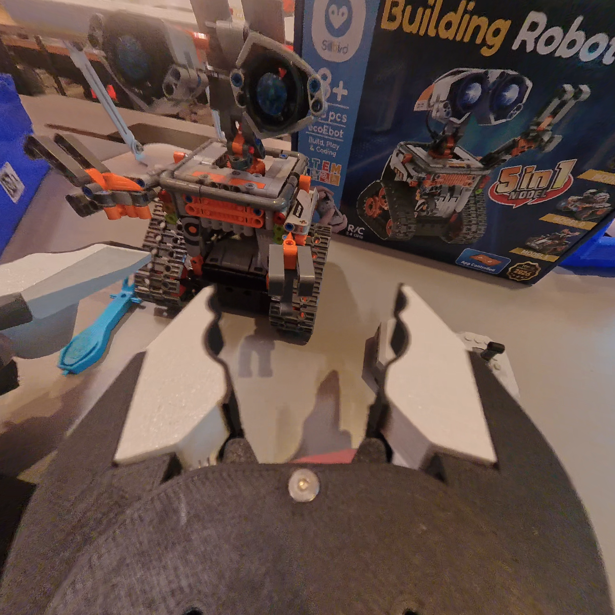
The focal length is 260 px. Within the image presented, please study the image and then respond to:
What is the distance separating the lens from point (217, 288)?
0.745ft

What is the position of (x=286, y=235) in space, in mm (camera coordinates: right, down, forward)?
(-14, -49, 176)

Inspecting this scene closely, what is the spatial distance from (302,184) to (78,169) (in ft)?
0.46

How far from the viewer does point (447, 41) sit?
19.3cm

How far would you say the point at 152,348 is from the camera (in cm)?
8.6

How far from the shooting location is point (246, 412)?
0.623 feet

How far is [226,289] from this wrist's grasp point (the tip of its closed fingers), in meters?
0.10

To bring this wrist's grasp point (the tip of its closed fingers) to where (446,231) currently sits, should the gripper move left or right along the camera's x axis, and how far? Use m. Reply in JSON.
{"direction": "right", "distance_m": 0.161}

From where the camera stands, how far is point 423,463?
6.4 cm

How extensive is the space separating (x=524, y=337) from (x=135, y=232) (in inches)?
17.72

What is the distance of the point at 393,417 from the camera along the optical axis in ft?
0.23

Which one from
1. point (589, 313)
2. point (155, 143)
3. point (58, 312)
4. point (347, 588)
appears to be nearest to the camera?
point (347, 588)

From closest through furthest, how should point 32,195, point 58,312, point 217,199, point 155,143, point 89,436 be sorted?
point 89,436 → point 58,312 → point 217,199 → point 32,195 → point 155,143

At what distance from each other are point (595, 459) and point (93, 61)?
268.2 cm

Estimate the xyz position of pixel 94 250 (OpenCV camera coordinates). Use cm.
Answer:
(-10.7, -2.9, 13.0)

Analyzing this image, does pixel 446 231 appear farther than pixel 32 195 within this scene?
No

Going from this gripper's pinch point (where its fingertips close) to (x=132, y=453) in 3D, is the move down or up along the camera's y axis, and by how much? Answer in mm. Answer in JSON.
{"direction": "down", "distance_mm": 48}

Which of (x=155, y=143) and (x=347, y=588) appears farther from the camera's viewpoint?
(x=155, y=143)

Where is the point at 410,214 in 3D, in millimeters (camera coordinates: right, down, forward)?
(119, -108, 298)

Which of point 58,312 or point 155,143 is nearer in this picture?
point 58,312

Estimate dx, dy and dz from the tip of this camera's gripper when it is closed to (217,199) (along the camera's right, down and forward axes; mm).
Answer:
(-59, -56, 17)

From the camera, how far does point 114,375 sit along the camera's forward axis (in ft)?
0.65

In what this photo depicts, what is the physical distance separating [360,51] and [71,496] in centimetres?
30.9

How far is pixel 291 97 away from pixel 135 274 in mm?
172

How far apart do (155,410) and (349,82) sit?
289 mm

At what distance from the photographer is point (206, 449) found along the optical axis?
0.07 metres

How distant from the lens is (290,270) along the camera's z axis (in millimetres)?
158
